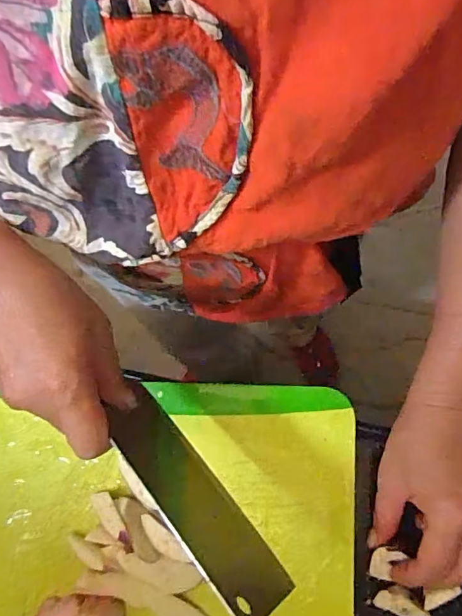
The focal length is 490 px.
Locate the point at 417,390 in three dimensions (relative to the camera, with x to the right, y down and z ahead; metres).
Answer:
(0.123, 0.055, 0.308)

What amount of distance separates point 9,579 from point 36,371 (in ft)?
0.699

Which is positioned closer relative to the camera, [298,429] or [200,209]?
[200,209]

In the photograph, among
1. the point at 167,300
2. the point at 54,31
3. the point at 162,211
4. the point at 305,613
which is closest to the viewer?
the point at 54,31

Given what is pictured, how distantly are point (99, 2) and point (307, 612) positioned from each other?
0.362 meters

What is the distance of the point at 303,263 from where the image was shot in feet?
1.162

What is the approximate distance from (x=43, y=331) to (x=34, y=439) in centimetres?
17.0

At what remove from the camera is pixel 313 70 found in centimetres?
19.1

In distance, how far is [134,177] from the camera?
0.232 metres

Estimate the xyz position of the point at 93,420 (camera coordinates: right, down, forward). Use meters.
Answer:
(-0.071, 0.060, 0.256)

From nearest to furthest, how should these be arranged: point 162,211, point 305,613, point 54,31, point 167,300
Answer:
point 54,31 < point 162,211 < point 305,613 < point 167,300

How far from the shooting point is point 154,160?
0.230 metres

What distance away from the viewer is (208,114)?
0.214m

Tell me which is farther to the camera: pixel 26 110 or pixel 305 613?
pixel 305 613

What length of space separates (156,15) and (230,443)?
268 millimetres

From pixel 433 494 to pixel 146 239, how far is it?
21.9cm

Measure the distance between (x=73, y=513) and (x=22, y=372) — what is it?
0.161m

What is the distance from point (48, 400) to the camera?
0.254 m

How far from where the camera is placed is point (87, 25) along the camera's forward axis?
0.180m

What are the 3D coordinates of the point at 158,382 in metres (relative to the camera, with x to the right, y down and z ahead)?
(-0.054, 0.058, 0.371)

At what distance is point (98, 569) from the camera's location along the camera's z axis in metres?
0.334

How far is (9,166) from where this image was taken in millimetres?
232

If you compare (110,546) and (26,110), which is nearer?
(26,110)
